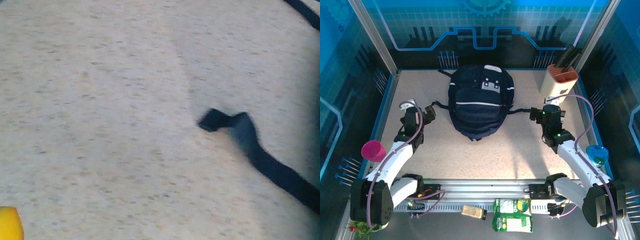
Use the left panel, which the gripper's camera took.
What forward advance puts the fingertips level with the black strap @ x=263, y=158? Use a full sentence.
Only counting the approach direction, the black strap @ x=263, y=158 is forward of the fingertip plane by 17.3 centimeters.

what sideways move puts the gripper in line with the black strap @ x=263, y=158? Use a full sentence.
The TCP must translate sideways to align with the black strap @ x=263, y=158, by 7.4 centimeters right.

